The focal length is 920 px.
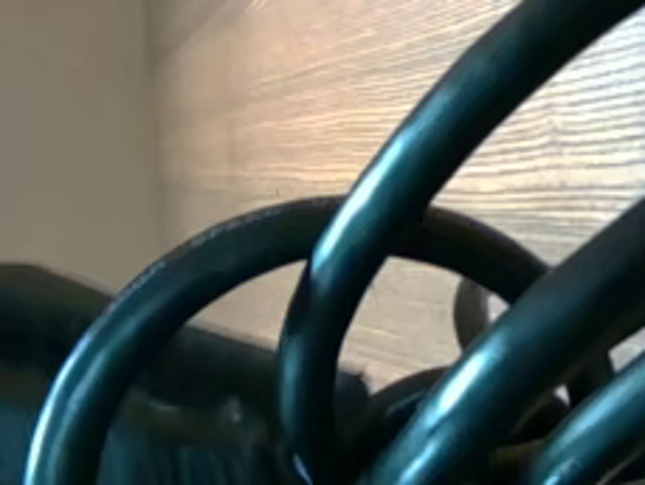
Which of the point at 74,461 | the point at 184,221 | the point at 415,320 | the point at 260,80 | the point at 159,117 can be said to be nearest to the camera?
the point at 74,461

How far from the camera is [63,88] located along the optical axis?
811 mm

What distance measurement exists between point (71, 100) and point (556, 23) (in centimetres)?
77.9

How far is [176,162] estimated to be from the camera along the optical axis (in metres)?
0.763

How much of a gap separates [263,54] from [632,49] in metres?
0.322

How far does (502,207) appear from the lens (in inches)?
11.11

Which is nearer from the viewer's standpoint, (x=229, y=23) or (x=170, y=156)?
(x=229, y=23)

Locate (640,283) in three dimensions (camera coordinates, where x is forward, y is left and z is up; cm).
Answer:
(7.0, -2.5, -0.3)

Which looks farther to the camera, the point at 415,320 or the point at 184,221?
the point at 184,221

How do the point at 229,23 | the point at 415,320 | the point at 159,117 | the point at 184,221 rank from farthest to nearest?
the point at 159,117 > the point at 184,221 > the point at 229,23 > the point at 415,320

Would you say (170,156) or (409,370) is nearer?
(409,370)

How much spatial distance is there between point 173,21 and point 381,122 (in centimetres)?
41.0

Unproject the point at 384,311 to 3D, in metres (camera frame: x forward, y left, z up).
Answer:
(0.378, -0.027, -0.028)

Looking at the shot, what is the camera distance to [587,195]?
0.784 ft

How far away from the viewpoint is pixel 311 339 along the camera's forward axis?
0.302 feet

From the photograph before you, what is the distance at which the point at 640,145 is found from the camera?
215mm

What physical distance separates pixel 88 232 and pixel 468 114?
0.777 metres

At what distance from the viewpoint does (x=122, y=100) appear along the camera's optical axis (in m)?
0.828

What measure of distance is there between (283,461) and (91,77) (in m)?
0.756

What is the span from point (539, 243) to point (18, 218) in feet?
2.051

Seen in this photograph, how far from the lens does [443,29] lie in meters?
0.312

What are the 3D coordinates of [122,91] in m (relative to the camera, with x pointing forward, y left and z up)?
(0.827, 0.164, 0.129)

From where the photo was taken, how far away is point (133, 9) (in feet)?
2.702
